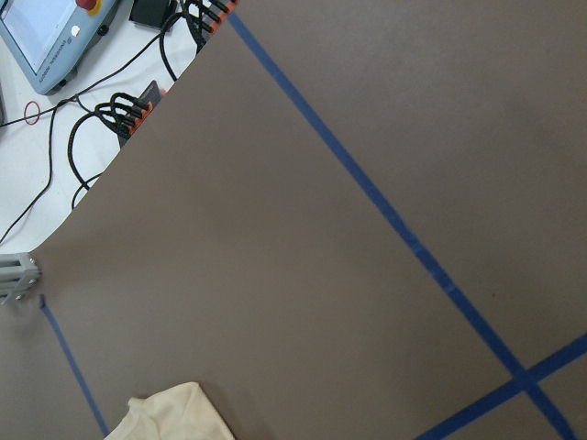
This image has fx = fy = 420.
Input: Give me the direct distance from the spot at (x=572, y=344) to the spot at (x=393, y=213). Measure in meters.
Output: 0.150 meters
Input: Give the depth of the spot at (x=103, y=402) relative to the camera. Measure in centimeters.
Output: 48.0 centimeters
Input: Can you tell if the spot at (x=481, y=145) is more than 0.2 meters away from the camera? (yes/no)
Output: Yes
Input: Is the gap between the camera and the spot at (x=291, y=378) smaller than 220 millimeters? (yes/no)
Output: No
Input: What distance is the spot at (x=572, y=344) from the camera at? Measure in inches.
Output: 11.2 inches
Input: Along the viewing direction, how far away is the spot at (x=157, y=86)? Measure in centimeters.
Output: 56.3 centimeters
